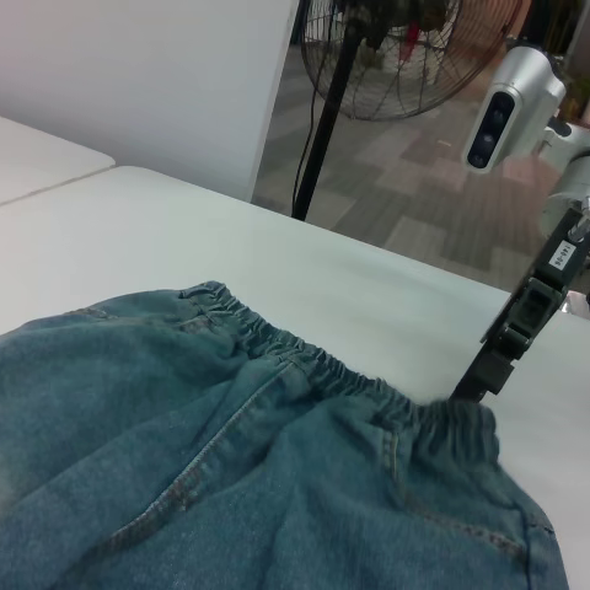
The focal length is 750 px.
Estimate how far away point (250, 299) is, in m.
0.60
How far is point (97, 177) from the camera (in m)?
0.78
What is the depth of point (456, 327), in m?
0.65
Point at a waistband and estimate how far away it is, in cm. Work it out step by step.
Location: (435, 425)
Opposite edges: (198, 308), (498, 448)
Size in pixels = √((498 - 198)² + (448 - 308)²) = 331 px
True size ≈ 20.6 cm
Distance from the camera = focal length × true size / size in pixels = 750 × 20.6 / 331 = 46.7 cm
